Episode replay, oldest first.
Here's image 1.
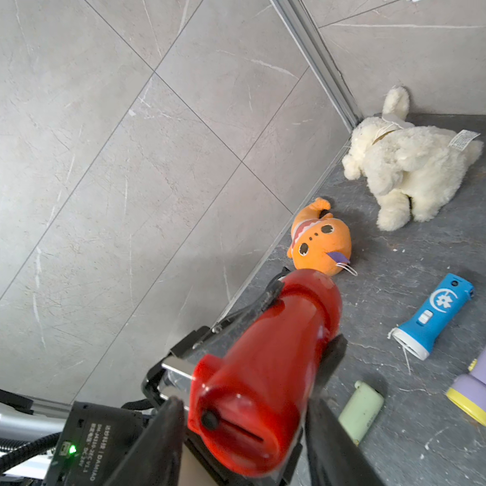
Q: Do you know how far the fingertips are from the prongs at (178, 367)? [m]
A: 0.067
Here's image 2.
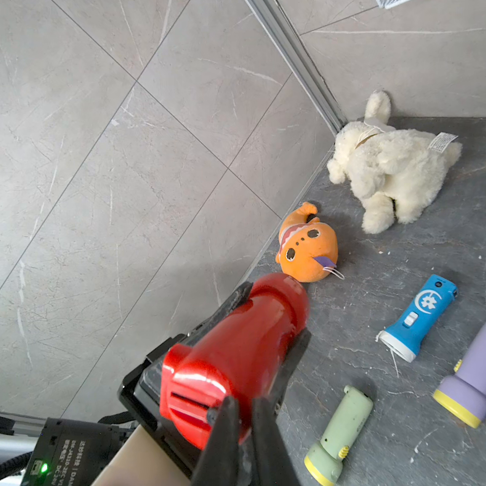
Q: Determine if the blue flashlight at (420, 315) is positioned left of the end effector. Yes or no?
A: no
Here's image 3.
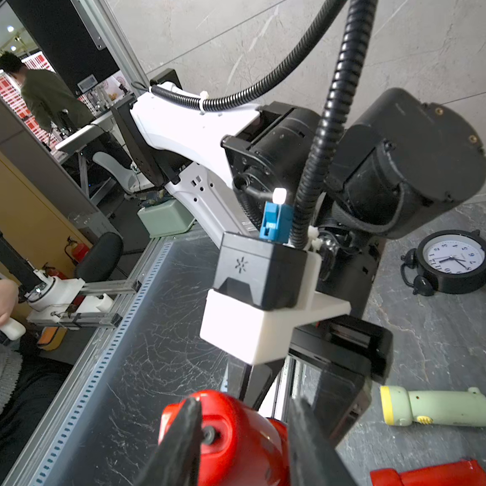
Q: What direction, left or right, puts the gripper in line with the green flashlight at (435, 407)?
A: right
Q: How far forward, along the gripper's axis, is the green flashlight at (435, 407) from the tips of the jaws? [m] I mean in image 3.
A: 0.178
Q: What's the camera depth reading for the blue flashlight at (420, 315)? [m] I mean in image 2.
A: 0.380
